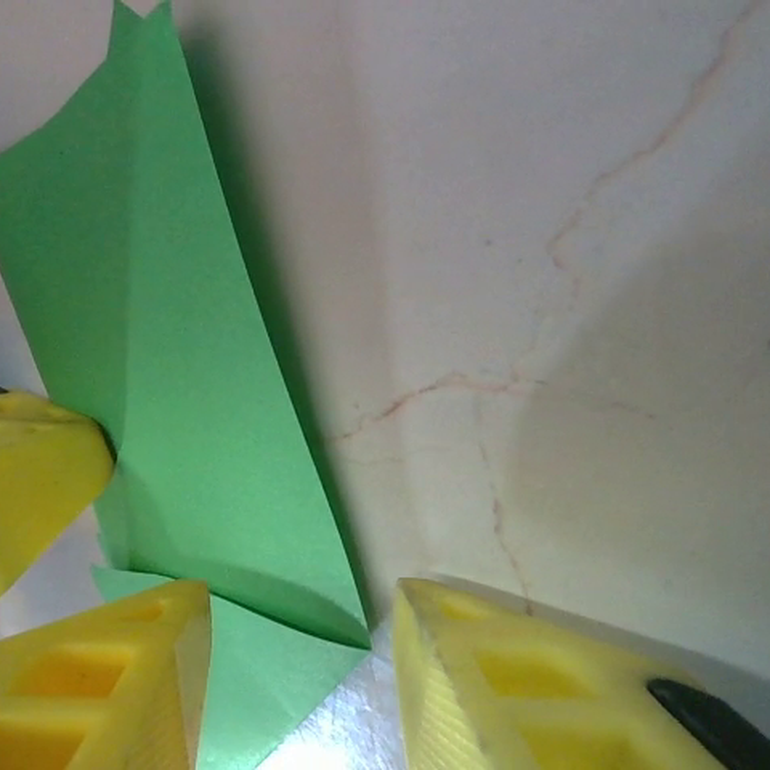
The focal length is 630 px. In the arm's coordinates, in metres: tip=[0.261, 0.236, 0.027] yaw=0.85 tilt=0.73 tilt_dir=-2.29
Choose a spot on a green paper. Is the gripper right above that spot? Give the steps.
Green paper: at (273, 672)
Where the gripper would land: (364, 557)
Offset right in the image ≈ -0.020 m
Offset up in the image ≈ -0.041 m
Image right, in the arm's axes = (cos(yaw), sin(yaw)) = (cos(0.85), sin(0.85)) = (0.660, 0.751)
Image up, in the arm's axes = (-sin(yaw), cos(yaw)) = (-0.751, 0.660)
Move = offset right × image right + offset up × image up = -0.020 × (0.660, 0.751) + (-0.041) × (-0.751, 0.660) = (0.018, -0.042) m
New position = tip + move = (0.261, 0.236) + (0.018, -0.042) = (0.279, 0.194) m
Distance to move = √(0.018² + (-0.042)²) = 0.046 m
Lined up (within 0.02 m)? 0.046 ≥ 0.02, so no
